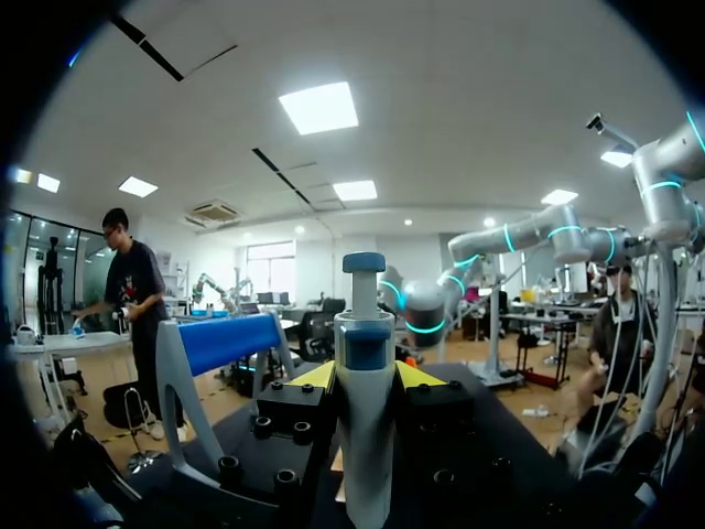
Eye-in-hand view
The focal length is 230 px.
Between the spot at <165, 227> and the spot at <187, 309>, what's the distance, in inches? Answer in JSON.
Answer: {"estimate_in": 69.6}
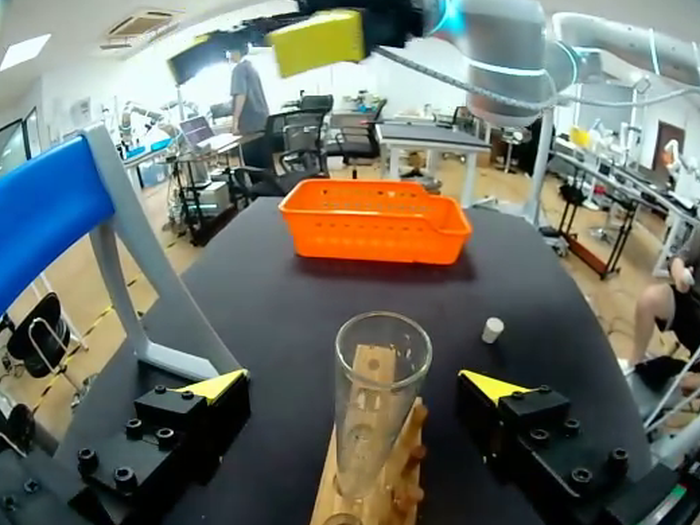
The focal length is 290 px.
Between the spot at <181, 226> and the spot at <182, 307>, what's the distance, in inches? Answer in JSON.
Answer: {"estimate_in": 105.5}
